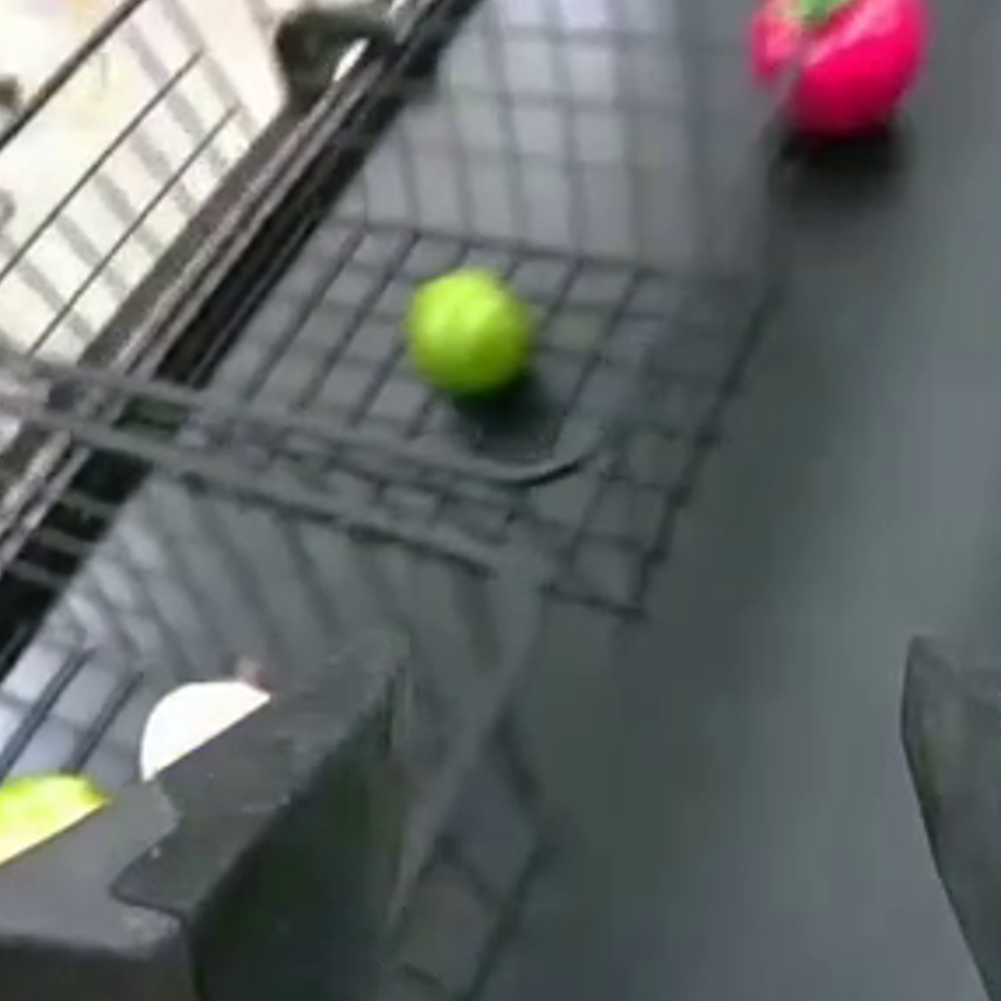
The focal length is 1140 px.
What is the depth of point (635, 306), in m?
0.464
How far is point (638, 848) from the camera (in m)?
0.337
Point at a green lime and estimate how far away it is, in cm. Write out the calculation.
Location: (467, 330)
Edge pixels: (407, 332), (530, 332)
Apparent size = 530 − 407 = 123 px
True size ≈ 4.6 cm
Distance = focal length × true size / apparent size = 1140 × 4.6 / 123 = 42.6 cm
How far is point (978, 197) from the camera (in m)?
0.455
